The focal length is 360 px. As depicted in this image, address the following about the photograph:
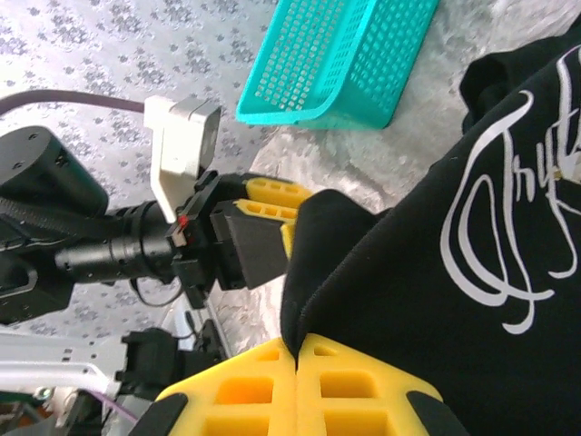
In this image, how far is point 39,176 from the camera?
0.20 meters

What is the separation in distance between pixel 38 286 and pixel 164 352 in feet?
0.90

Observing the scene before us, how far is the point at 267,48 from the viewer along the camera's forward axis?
541 millimetres

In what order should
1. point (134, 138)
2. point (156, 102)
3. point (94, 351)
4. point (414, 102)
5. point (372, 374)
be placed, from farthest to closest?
point (134, 138) → point (94, 351) → point (414, 102) → point (156, 102) → point (372, 374)

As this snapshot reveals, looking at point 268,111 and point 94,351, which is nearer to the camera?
point 94,351

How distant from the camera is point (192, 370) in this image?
508mm

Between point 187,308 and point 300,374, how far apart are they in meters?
0.72

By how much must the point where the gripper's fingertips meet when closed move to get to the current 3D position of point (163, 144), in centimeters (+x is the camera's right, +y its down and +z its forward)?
(-7.9, -8.0, 12.3)

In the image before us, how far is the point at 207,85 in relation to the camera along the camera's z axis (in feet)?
2.20

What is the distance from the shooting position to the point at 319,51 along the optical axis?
570mm

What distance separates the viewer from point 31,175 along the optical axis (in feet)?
0.65

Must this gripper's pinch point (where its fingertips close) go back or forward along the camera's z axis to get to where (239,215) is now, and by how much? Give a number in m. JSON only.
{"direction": "forward", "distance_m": 0.126}

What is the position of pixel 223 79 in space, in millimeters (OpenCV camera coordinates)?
(-130, -267, 678)

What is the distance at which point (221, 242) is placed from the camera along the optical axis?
23.5cm

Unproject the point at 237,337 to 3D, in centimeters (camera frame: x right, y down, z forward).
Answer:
(-8.3, 18.2, 54.1)

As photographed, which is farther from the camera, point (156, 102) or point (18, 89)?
point (18, 89)

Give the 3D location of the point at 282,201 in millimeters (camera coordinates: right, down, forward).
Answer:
(-7, -13, 261)

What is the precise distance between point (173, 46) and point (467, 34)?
482 mm

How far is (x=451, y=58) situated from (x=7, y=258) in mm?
431

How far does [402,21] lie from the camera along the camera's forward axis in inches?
14.74

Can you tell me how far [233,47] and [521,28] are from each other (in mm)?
491

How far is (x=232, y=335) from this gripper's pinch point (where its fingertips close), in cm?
49.5

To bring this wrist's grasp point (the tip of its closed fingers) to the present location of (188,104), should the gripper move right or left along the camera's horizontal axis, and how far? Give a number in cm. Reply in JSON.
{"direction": "left", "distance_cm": 6.4}

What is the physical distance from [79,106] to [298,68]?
37.8cm

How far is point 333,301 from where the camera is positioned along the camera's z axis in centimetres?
9.9

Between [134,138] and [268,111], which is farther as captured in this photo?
[134,138]

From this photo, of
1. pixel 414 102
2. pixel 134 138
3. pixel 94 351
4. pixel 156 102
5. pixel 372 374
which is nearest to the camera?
pixel 372 374
